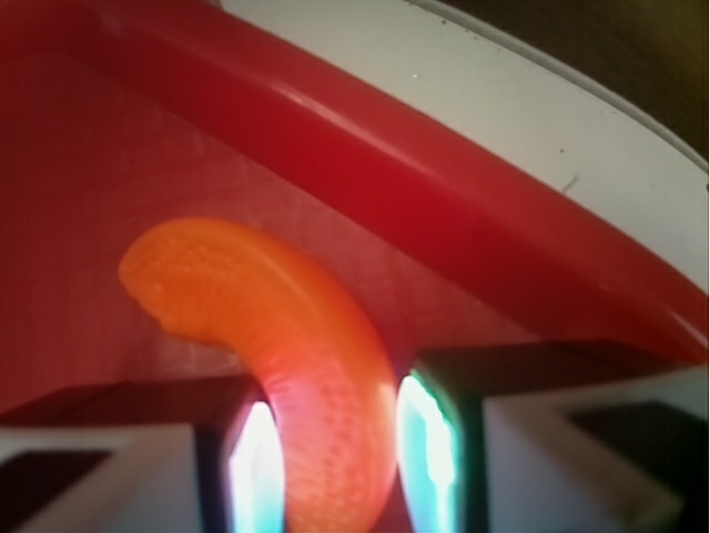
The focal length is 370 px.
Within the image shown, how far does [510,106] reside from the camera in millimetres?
86

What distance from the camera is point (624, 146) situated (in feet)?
0.273

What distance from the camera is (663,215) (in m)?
0.080

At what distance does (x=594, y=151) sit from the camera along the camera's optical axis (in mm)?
83

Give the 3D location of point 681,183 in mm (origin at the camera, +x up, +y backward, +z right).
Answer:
(22, -81, 84)

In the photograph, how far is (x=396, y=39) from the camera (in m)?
0.089

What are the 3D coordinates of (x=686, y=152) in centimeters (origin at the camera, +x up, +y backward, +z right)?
(3.0, -8.2, 8.8)

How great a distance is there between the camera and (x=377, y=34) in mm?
89

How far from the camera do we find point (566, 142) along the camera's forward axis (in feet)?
0.275

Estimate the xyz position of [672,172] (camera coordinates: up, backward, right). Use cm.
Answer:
(2.4, -8.2, 8.2)

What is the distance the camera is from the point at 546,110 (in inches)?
3.36

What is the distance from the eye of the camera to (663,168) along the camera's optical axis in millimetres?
82
